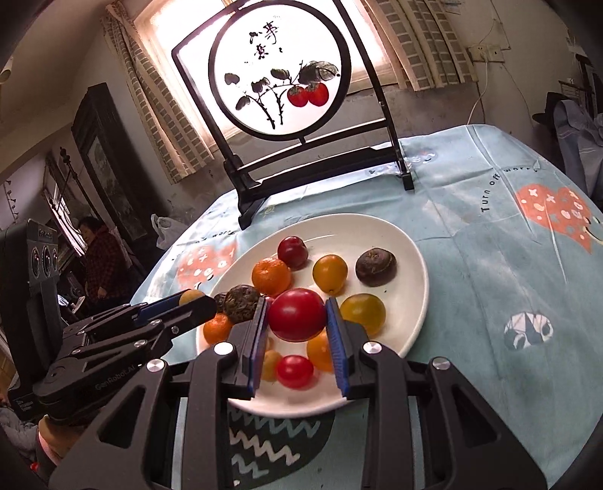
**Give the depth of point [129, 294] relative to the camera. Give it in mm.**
1528 millimetres

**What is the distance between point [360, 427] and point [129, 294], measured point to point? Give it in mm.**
2043 millimetres

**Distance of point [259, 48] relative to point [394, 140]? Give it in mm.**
304 millimetres

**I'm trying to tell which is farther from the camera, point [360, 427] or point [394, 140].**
point [394, 140]

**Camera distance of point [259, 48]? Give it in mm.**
307 millimetres

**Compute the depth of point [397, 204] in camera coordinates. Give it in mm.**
333 millimetres

